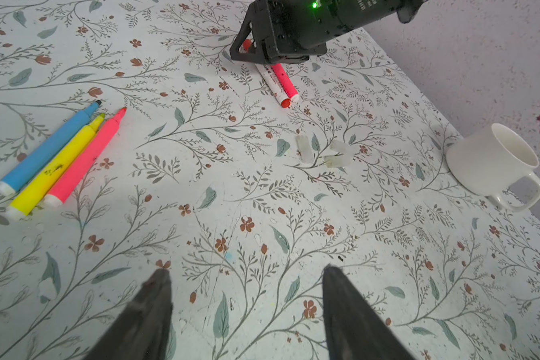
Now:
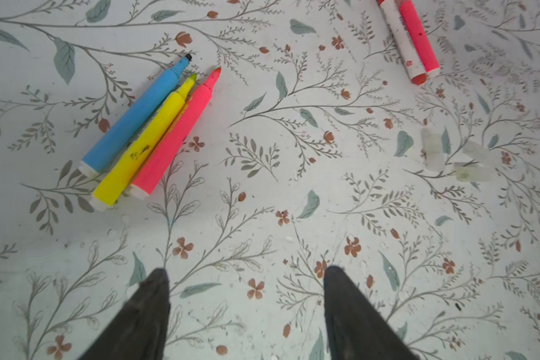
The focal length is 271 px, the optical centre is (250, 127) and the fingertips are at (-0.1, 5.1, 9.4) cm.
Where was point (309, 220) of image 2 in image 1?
[208, 209]
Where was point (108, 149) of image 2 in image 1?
[24, 172]
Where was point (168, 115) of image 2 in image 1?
[80, 142]
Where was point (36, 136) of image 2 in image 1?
out of view
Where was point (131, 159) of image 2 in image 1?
[45, 175]
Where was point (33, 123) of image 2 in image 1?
out of view
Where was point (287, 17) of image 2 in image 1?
[181, 72]
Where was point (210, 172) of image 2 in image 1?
[119, 183]
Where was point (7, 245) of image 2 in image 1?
out of view
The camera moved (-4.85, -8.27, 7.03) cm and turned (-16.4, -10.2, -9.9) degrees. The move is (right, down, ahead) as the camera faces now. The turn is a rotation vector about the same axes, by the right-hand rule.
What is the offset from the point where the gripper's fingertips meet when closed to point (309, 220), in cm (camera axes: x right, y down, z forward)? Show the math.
Match in image 1: (208, 209)
Lens distortion: small
With the camera's turn undone = (208, 209) rotated by (16.4, 10.2, 9.9) degrees = (251, 125)
Disparity in y = 125 − 220 = -95 px
Pixels from centre = 125 − 127 = -2 px
Depth = (focal length × move down − pixels from centre × move ahead) ÷ disparity = (271 × (-8.27) − (-2) × 7.03) ÷ (-95) = (-2241.17 − (-14.06)) ÷ (-95) = -2227.11 ÷ (-95) = 23.4 cm
Right of the camera ≈ 5.1 cm
Down from the camera ≈ 7.6 cm
From the fingertips = (right, down, depth) − fingertips = (5.1, 7.6, 23.4) − (-0.1, 5.1, 9.4) = (5.2, 2.5, 14.0) cm
Would the fingertips close on that exact spot? no
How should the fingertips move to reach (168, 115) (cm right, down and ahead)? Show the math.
Match in image 1: (80, 142)
Lens distortion: small
With the camera's turn undone = (80, 142) rotated by (16.4, 10.2, 9.9) degrees = (143, 41)
Disparity in y = 41 − 115 = -74 px
Pixels from centre = 41 − 127 = -86 px
Depth = (focal length × move down − pixels from centre × move ahead) ÷ disparity = (271 × (-8.27) − (-86) × 7.03) ÷ (-74) = (-2241.17 − (-604.58)) ÷ (-74) = -1636.59 ÷ (-74) = 22.1 cm
Right of the camera = (x − centre x) × depth ÷ focal length = (168 − 250) × 22.1 ÷ 271 = -6.7 cm
Down from the camera = (y − centre y) × depth ÷ focal length = (115 − 127) × 22.1 ÷ 271 = -1.0 cm
From the fingertips = (right, down, depth) − fingertips = (-6.7, -1.0, 22.1) − (-0.1, 5.1, 9.4) = (-6.6, -6.1, 12.7) cm
Would the fingertips close on that exact spot? no
